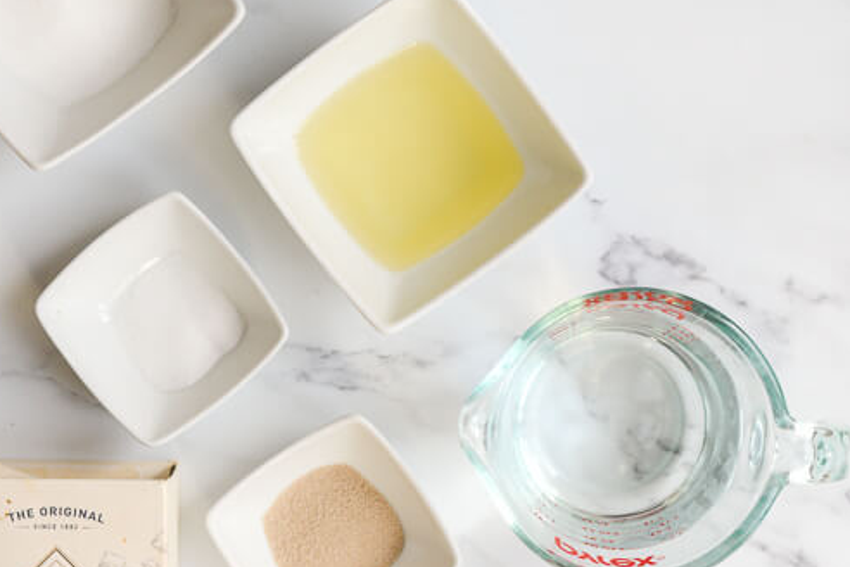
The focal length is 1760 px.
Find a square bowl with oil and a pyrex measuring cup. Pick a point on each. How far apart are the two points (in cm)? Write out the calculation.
Square bowl with oil: pixel (408, 152), depth ~ 78.2 cm
Pyrex measuring cup: pixel (638, 438), depth ~ 79.5 cm
Gap in the image plane ~ 16.6 cm
Depth gap = 79.5 - 78.2 = 1.3 cm
Straight-line distance = sqrt(gap in the image plane**2 + depth gap**2) = sqrt(16.6**2 + 1.3**2) = 16.7 cm
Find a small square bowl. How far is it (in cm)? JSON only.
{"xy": [353, 59], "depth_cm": 77.1}
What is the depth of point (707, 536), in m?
0.76
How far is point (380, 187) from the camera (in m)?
0.78
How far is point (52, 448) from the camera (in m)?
0.80
